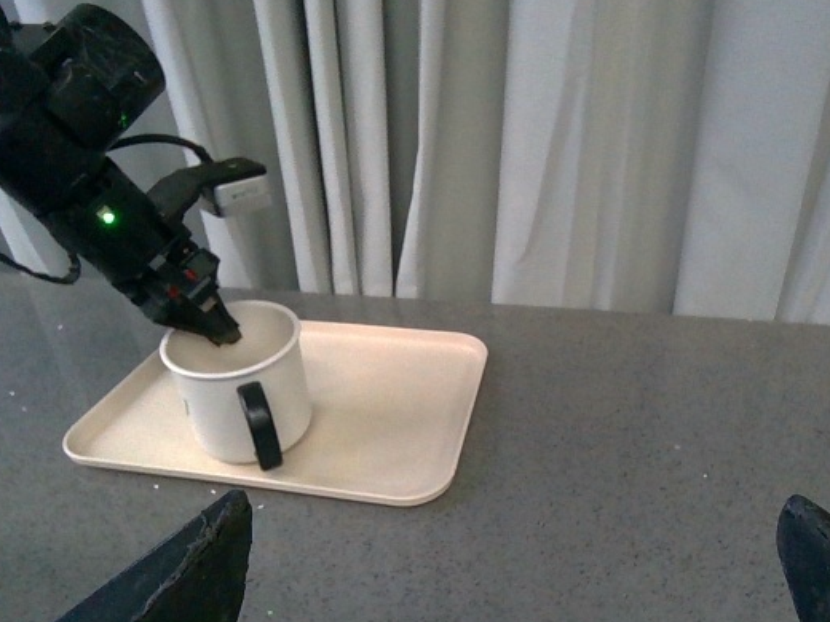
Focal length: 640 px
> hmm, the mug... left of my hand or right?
Left
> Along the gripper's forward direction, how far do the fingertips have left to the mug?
10.9 inches
